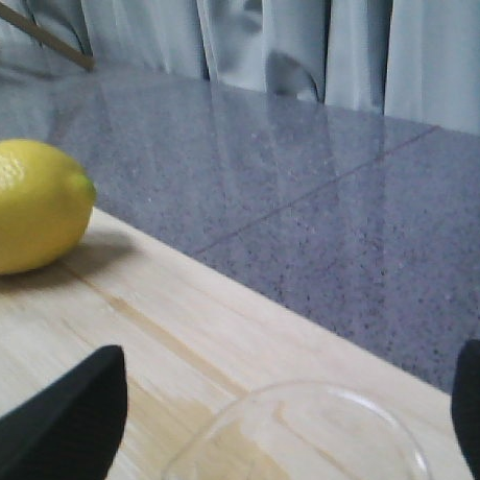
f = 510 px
side-to-side offset of the lemon from fingertips -> 127 mm to the left.
How far must I push the gripper forward so the fingertips line up with the lemon? -> 138 mm.
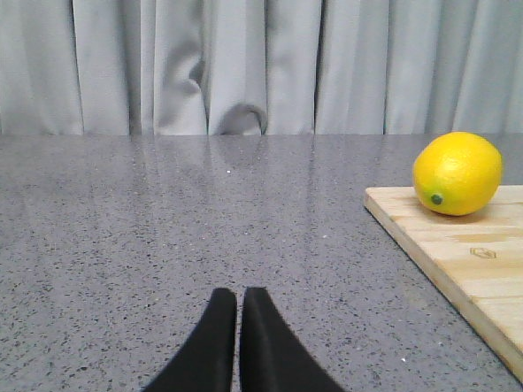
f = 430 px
side-to-side offset of the lemon from fingertips -> 174 mm to the right.
How far must I push the gripper forward so the fingertips line up with the lemon? -> 230 mm.
